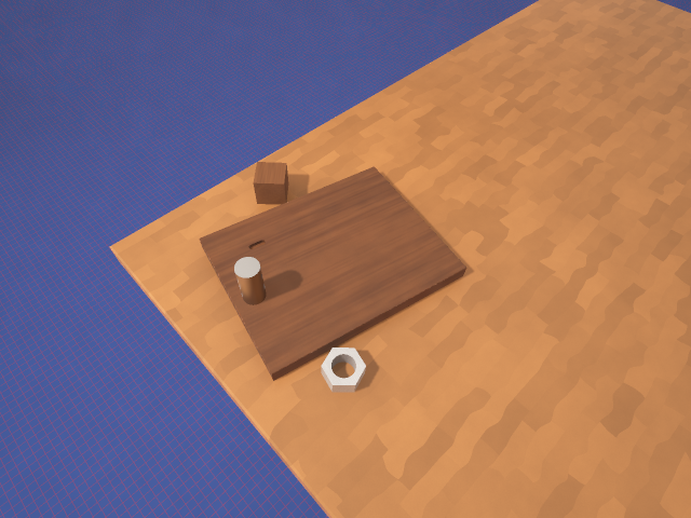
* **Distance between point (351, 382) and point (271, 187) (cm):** 22.1
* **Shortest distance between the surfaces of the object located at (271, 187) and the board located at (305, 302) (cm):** 1.0
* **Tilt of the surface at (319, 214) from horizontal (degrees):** 0
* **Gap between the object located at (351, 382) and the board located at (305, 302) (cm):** 0.6
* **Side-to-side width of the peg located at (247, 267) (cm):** 2.1
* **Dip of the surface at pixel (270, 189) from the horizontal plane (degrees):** 89
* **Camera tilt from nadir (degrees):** 35
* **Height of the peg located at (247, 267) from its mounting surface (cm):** 4.4
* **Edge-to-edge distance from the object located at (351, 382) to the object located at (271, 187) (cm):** 18.3
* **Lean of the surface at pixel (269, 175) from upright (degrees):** 90
